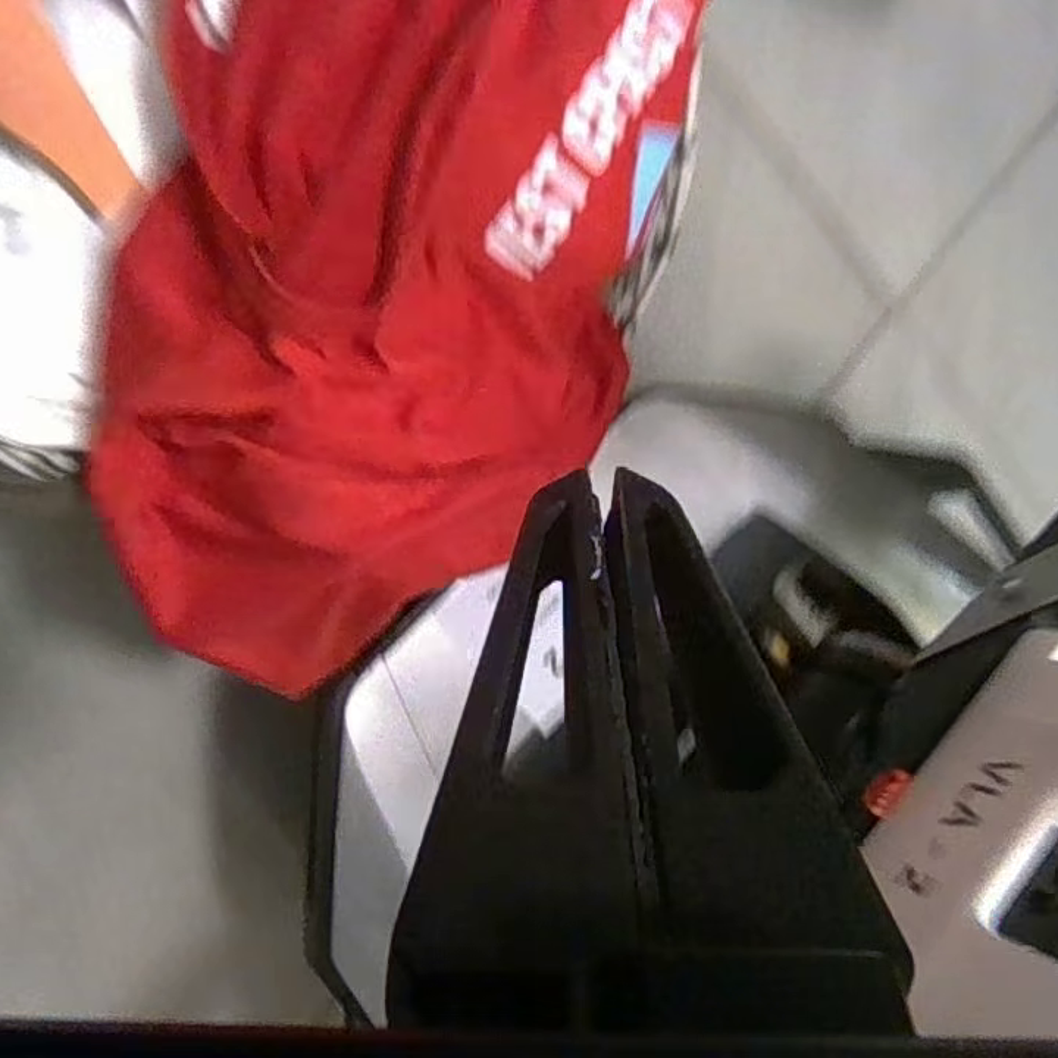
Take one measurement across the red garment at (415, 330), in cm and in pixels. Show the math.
True size ≈ 20.2 cm
Edges: (117, 268), (626, 375)
Apparent size = √((626 − 117)² + (375 − 268)²) = 520 px
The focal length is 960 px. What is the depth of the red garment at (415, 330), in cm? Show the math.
Depth = focal length × true size ÷ apparent size = 960 × 20.2 ÷ 520 = 37.3 cm
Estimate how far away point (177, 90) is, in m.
0.330
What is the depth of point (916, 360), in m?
0.913
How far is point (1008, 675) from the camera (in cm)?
34.8
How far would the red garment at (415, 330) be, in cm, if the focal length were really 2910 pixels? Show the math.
Depth = focal length × true size ÷ apparent size = 2910 × 20.2 ÷ 520 = 113.0 cm
